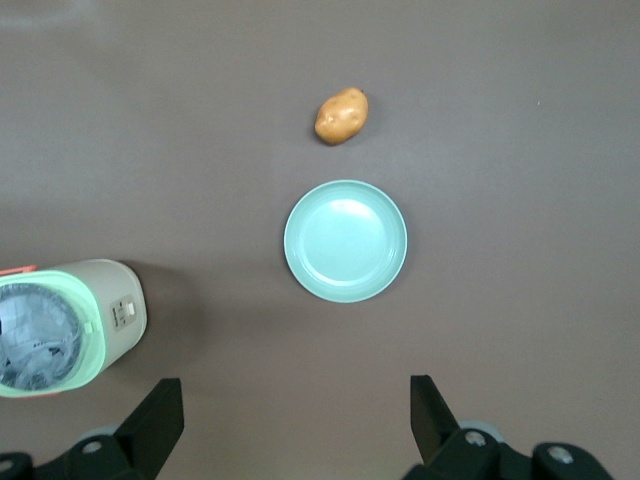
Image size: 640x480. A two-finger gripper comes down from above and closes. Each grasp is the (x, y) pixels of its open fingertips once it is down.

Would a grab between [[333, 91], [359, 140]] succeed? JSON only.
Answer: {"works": true}

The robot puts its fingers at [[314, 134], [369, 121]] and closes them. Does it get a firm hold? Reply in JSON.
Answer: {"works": true}

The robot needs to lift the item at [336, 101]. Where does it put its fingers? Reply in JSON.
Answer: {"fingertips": [[327, 95], [356, 142]]}

